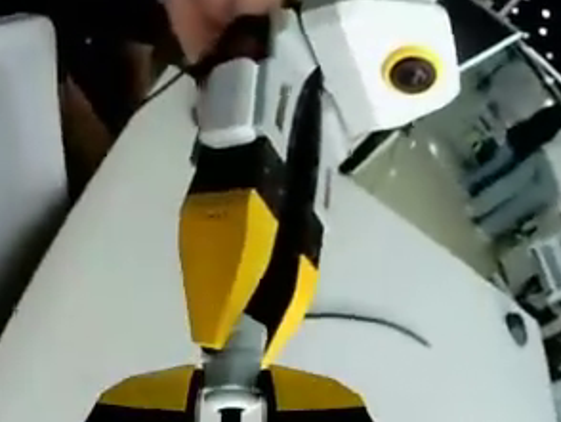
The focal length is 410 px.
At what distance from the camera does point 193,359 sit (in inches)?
13.21

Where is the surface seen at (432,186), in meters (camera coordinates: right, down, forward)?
(1.287, -0.185, 3.246)

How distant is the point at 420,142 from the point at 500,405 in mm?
3293

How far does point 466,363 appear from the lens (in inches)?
24.80

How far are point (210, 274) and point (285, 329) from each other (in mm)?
38

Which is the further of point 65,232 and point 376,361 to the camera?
point 376,361

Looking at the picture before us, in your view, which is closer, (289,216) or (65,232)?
(289,216)

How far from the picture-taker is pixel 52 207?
1.123 feet

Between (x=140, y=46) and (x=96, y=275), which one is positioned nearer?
(x=96, y=275)

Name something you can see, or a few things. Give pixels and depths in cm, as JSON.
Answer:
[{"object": "gland", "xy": [237, 365], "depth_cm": 11.1}]

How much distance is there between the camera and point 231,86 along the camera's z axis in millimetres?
135

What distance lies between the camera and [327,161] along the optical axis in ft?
0.574

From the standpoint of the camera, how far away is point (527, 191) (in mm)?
3014

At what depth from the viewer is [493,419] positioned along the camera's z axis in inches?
23.41

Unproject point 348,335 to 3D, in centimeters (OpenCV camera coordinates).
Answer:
(8.7, 15.3, 48.1)

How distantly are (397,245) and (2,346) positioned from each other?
60.8 centimetres

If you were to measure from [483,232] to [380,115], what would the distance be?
3.589 metres

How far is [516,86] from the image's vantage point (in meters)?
4.141
